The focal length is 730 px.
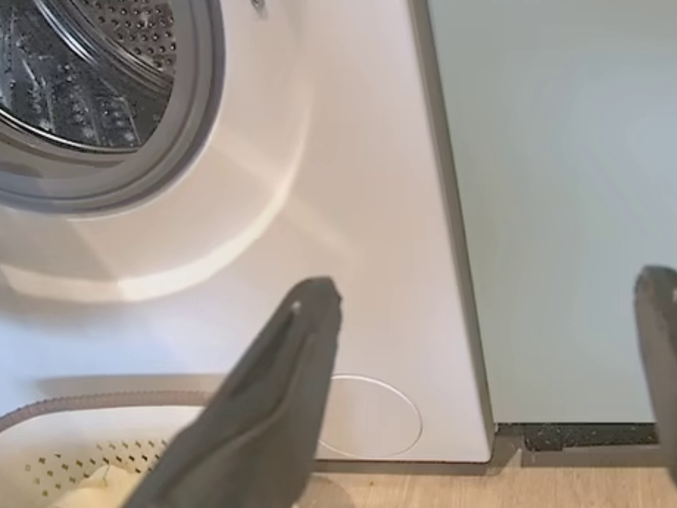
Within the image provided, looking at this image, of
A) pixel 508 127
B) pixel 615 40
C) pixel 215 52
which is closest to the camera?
pixel 615 40

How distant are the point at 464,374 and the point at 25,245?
0.377m

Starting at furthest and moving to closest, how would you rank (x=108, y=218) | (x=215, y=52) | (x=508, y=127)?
(x=108, y=218), (x=215, y=52), (x=508, y=127)

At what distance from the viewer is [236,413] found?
0.279 ft

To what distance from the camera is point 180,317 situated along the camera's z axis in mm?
639

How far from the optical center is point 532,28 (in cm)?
40.9

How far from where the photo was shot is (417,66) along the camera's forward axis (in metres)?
0.444

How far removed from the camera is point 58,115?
2.200 feet

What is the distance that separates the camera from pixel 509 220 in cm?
49.5

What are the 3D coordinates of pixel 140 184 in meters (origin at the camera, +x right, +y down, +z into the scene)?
(-0.146, -0.053, 0.586)

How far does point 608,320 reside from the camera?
526mm

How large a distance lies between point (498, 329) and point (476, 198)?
122 millimetres

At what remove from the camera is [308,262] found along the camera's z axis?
564 mm

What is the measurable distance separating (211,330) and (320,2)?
0.308m

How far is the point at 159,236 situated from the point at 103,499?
0.237 meters

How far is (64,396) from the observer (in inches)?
27.53

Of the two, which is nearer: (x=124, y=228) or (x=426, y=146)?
(x=426, y=146)

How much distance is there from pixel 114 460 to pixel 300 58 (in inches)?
16.27

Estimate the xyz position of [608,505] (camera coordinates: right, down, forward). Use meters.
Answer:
(0.238, 0.226, 0.625)

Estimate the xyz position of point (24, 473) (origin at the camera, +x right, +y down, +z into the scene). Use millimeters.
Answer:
(-263, 186, 694)

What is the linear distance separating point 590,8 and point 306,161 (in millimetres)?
216

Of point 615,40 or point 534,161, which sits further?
point 534,161
